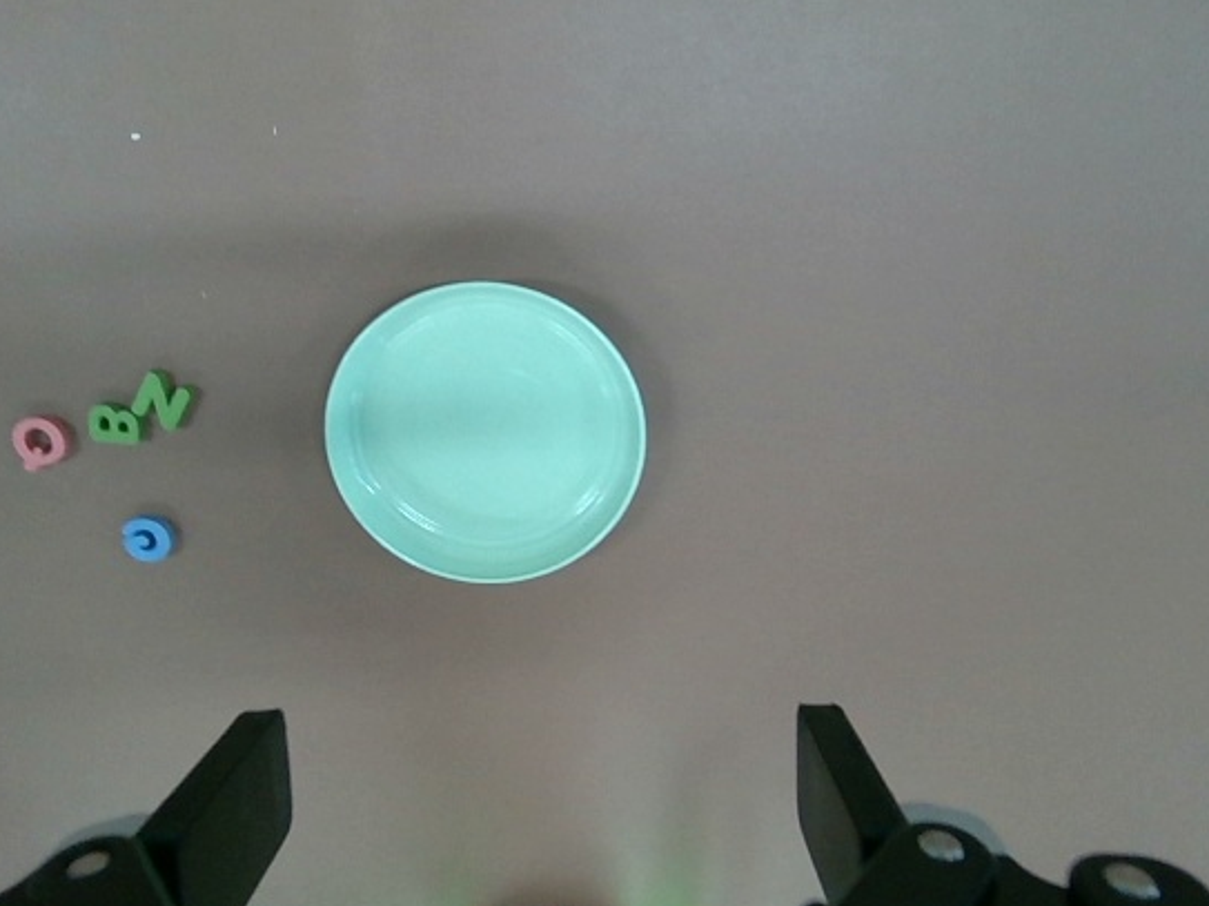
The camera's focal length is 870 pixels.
Question: Hey, how wide's the round pale green plate at 484,406? A rough figure will do.
Answer: 20 cm

